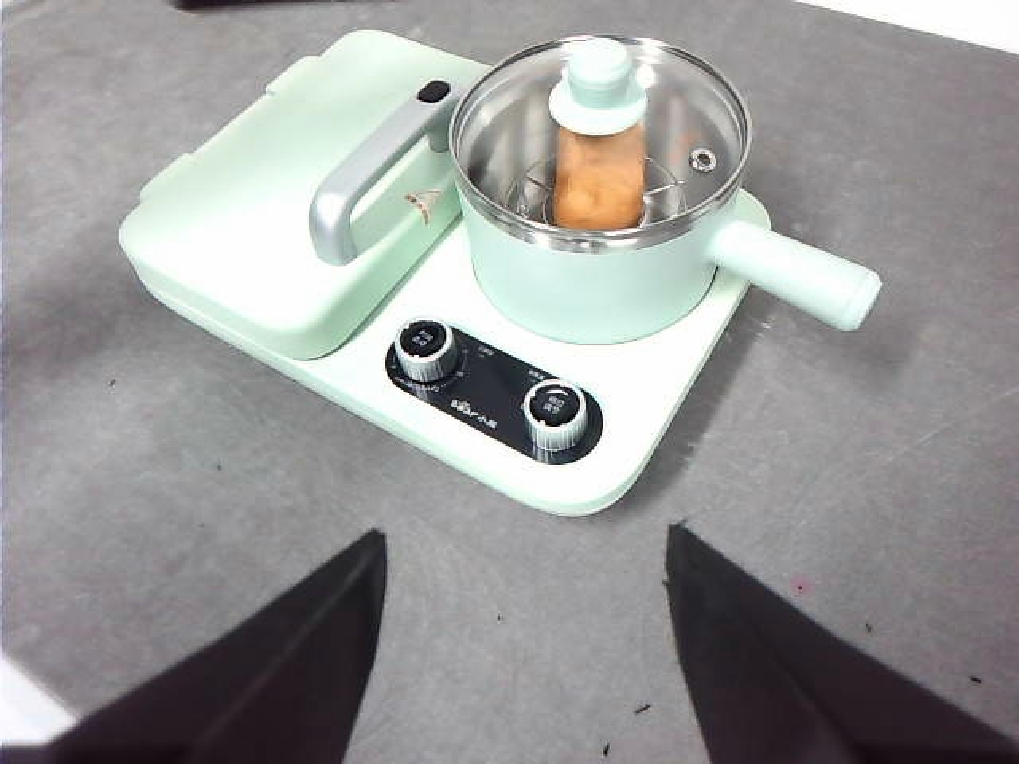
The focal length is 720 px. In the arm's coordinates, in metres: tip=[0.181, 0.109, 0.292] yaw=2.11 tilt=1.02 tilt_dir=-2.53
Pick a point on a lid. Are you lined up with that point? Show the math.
Lid: at (503, 131)
Going straight down, the gripper lands: below the image
Error right in the image ≈ -0.026 m
Error up in the image ≈ 0.314 m
Image right, in the arm's axes = (cos(yaw), sin(yaw)) = (cos(2.11), sin(2.11)) = (-0.513, 0.858)
Image up, in the arm's axes = (-sin(yaw), cos(yaw)) = (-0.858, -0.513)
Move = error right × image right + error up × image up = -0.026 × (-0.513, 0.858) + 0.314 × (-0.858, -0.513) = (-0.256, -0.183) m
Target = tip + move = (0.181, 0.109) + (-0.256, -0.183) = (-0.075, -0.074) m
Distance to move = √((-0.256)² + (-0.183)²) = 0.315 m
Lined up (within 0.02 m)? 0.315 ≥ 0.02, so no
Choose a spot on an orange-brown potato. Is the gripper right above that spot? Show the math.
Orange-brown potato: at (599, 167)
Going straight down, the gripper lands: below the image
Error right in the image ≈ 0.026 m
Error up in the image ≈ 0.262 m
Image right, in the arm's axes = (cos(yaw), sin(yaw)) = (cos(2.11), sin(2.11)) = (-0.513, 0.858)
Image up, in the arm's axes = (-sin(yaw), cos(yaw)) = (-0.858, -0.513)
Move = error right × image right + error up × image up = 0.026 × (-0.513, 0.858) + 0.262 × (-0.858, -0.513) = (-0.238, -0.112) m
Target = tip + move = (0.181, 0.109) + (-0.238, -0.112) = (-0.057, -0.003) m
Distance to move = √((-0.238)² + (-0.112)²) = 0.263 m
Lined up (within 0.02 m)? 0.263 ≥ 0.02, so no
